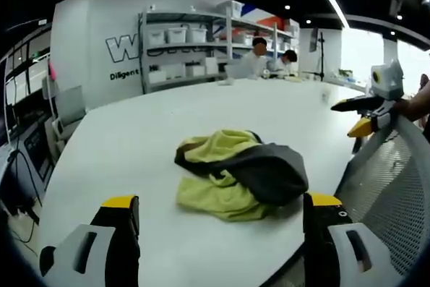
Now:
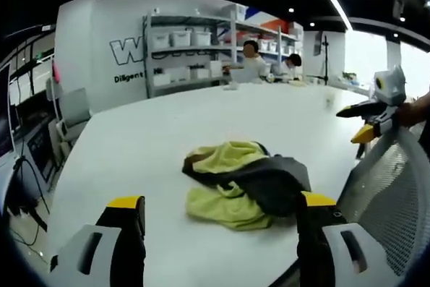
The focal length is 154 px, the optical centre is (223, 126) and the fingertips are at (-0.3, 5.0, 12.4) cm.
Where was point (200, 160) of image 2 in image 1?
[192, 149]
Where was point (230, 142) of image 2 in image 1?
[223, 131]
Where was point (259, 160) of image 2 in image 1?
[252, 147]
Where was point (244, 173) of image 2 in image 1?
[237, 161]
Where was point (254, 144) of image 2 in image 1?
[248, 133]
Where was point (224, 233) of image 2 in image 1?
[216, 224]
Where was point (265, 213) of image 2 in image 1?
[259, 202]
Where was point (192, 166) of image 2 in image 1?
[184, 155]
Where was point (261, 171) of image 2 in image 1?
[254, 158]
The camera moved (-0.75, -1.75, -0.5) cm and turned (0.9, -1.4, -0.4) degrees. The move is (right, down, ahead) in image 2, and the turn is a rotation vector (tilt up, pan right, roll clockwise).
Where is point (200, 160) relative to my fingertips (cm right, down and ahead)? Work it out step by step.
Match in image 1: (192, 149)
Lens distortion: small
Corrected for the turn = (192, 149) rotated by (-0.9, 1.4, 0.4) degrees = (196, 151)
Disparity in y = 151 - 160 = -9 px, too small to triangulate
Depth by eye ≈ 29.6 cm
Right of the camera ≈ -4.5 cm
Down from the camera ≈ 6.7 cm
From the fingertips = (right, down, depth) - fingertips = (-4.5, 6.7, 29.6) - (-0.3, 5.0, 12.4) = (-4.2, 1.7, 17.2) cm
Between the fingers? no
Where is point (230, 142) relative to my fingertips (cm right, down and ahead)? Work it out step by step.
Match in image 1: (223, 131)
Lens distortion: small
Corrected for the turn = (223, 131) rotated by (-0.9, 1.4, 0.4) degrees = (227, 133)
Disparity in y = 133 - 142 = -9 px, too small to triangulate
Depth by eye ≈ 29.8 cm
Right of the camera ≈ 1.5 cm
Down from the camera ≈ 3.2 cm
From the fingertips = (right, down, depth) - fingertips = (1.5, 3.2, 29.8) - (-0.3, 5.0, 12.4) = (1.8, -1.8, 17.4) cm
Between the fingers? no
